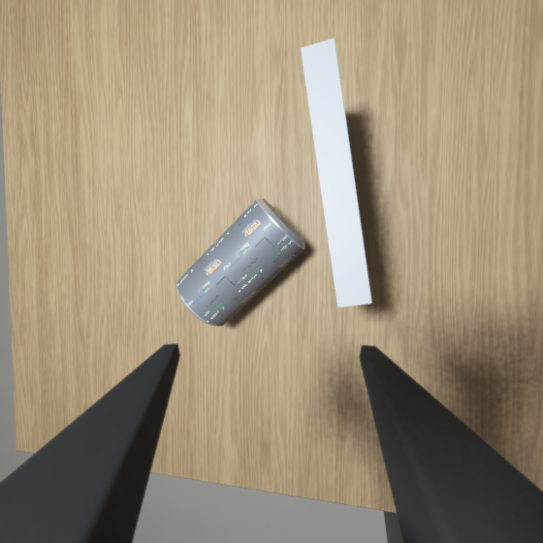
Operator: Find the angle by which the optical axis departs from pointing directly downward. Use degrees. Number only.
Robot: 14
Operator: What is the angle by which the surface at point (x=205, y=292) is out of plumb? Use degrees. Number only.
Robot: 86
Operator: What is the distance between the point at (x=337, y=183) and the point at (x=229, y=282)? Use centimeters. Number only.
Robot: 13.5
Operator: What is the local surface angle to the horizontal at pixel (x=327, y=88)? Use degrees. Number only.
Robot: 0
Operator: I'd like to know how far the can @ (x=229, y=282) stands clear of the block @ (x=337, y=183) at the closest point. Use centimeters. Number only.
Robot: 2.7
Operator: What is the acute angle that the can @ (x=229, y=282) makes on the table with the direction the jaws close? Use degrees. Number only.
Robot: 44
